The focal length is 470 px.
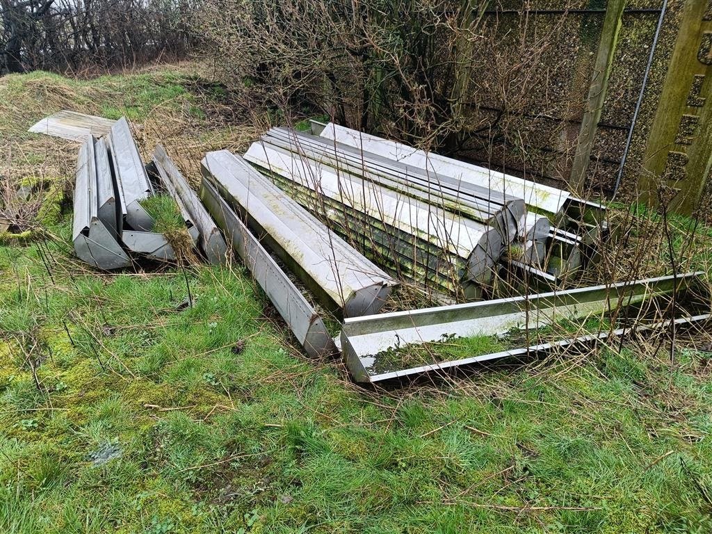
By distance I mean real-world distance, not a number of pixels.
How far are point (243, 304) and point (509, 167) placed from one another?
4153mm

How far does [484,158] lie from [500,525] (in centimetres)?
509

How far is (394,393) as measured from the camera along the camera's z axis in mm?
2799

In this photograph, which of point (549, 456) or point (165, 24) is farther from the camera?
point (165, 24)

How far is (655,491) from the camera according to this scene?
7.06ft

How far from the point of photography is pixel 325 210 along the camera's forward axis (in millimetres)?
3922

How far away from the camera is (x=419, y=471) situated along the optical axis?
7.60 feet

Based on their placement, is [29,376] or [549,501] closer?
[549,501]

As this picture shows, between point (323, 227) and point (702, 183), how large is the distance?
138 inches

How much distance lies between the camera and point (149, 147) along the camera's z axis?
21.8ft

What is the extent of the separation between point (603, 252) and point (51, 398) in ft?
11.6

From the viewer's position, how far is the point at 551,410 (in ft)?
8.69

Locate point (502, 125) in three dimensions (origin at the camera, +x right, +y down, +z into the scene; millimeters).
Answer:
(1736, -1678, 5555)

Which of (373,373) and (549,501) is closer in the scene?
(549,501)

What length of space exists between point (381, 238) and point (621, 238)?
5.63 feet

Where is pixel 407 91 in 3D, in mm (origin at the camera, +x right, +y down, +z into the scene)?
(662, -2275, 6070)

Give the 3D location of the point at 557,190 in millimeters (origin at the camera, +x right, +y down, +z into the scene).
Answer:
(1647, -623, 3832)

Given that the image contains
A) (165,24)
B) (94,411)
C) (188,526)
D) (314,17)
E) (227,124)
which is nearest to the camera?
(188,526)

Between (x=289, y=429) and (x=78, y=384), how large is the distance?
1.36 m

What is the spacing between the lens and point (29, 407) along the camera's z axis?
2.65 metres

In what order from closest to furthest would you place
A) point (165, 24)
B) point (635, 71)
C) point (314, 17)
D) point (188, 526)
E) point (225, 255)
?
point (188, 526)
point (225, 255)
point (635, 71)
point (314, 17)
point (165, 24)

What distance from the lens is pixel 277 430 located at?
258cm

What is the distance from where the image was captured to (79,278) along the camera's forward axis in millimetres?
3857
